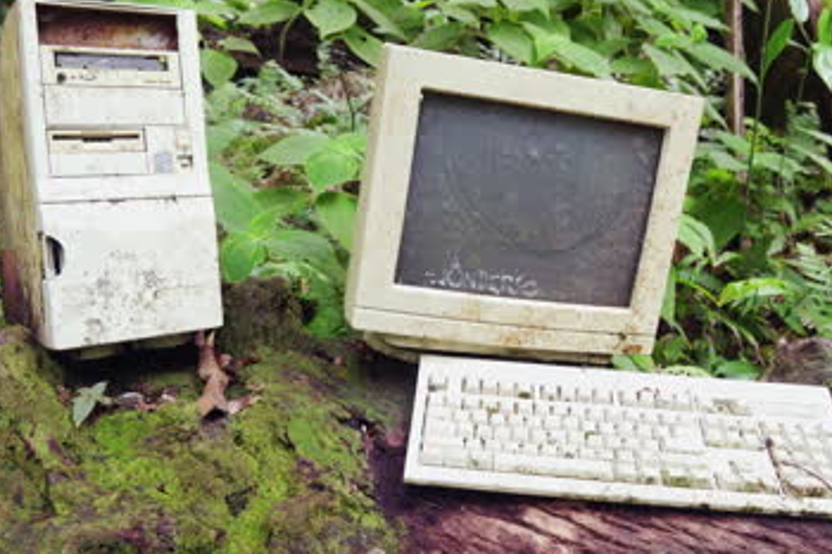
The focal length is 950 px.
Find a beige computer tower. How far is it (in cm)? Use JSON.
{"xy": [101, 172], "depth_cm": 92.6}
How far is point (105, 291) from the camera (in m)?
0.93
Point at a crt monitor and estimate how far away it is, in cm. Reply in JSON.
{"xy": [517, 210], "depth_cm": 107.6}
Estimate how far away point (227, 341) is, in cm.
109.3
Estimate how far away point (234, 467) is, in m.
0.89
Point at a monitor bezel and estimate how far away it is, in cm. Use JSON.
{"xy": [505, 312], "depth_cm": 108.3}
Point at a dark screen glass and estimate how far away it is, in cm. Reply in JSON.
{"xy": [526, 203], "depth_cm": 107.5}
